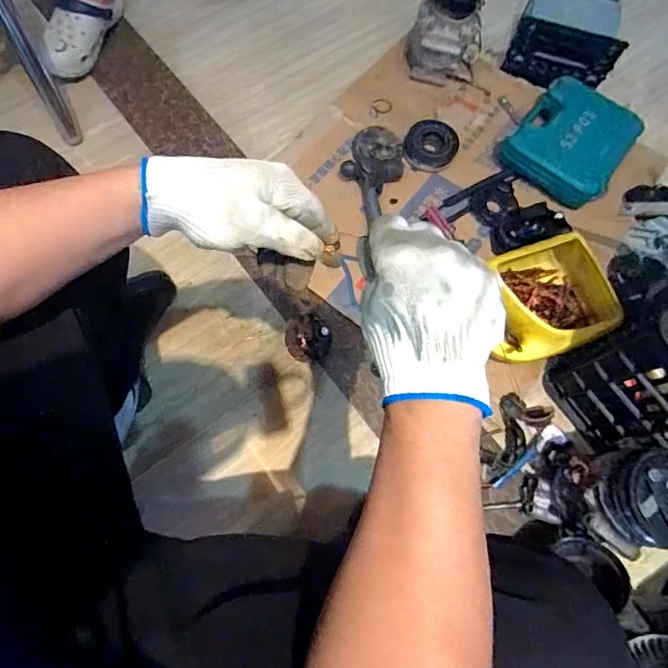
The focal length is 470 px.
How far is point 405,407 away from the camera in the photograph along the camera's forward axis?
0.286m

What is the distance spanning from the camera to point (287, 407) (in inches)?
30.95

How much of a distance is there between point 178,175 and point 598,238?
2.933 feet

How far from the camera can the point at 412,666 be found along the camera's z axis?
239 millimetres

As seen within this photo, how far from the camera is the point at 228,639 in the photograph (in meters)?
0.346

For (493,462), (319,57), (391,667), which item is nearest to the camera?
(391,667)

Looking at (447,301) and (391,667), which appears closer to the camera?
(391,667)

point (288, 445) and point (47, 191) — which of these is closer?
point (47, 191)

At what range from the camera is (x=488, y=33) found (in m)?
1.120

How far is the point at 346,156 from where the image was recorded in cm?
93.1

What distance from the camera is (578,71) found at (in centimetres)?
103.7

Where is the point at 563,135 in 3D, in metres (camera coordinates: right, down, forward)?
(0.451, -0.395, 0.953)

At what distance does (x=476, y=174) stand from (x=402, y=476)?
2.778 feet

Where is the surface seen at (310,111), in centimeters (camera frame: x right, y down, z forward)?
(-5.1, -47.4, 98.2)

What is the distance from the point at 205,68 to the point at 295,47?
21.9 centimetres

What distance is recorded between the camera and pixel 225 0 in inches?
43.37

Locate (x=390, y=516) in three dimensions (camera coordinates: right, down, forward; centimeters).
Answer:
(3.1, 10.2, 27.2)

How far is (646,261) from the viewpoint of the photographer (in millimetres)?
940

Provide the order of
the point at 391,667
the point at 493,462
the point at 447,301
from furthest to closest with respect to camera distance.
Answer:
the point at 493,462 → the point at 447,301 → the point at 391,667

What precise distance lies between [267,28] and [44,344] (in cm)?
100.6

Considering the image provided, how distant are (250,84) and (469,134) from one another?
488mm

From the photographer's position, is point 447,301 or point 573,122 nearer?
point 447,301

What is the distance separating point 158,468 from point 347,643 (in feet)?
1.809
